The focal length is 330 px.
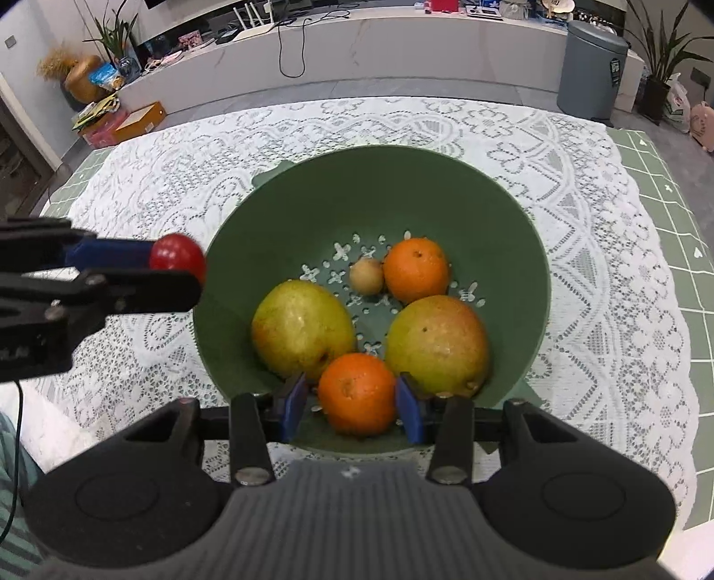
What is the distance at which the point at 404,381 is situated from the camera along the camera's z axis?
12.5 centimetres

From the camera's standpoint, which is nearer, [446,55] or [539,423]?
[539,423]

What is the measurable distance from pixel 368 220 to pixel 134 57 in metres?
2.266

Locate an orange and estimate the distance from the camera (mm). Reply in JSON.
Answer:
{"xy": [357, 394], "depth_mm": 139}

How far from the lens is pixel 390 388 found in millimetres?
145

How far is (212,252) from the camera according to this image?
19.6 centimetres

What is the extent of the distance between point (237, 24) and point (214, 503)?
1954mm

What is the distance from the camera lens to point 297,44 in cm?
114.9

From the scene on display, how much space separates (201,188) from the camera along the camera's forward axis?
0.369 meters

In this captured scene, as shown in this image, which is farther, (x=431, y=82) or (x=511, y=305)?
(x=431, y=82)

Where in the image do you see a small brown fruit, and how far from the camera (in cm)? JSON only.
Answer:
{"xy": [366, 276], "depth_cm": 23.6}

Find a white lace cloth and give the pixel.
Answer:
[594, 285]

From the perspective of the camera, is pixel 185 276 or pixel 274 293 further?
pixel 274 293

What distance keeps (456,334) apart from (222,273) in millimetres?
145

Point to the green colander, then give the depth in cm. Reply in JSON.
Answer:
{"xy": [527, 250], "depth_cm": 16.9}

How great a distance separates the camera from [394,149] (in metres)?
0.212

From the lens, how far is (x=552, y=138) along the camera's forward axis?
31.6 cm

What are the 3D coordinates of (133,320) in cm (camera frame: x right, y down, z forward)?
(-22.3, 2.0, 28.8)

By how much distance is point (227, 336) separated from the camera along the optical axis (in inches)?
7.54

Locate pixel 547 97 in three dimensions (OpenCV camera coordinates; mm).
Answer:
(835, -872, 1054)

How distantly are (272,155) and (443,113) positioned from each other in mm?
220
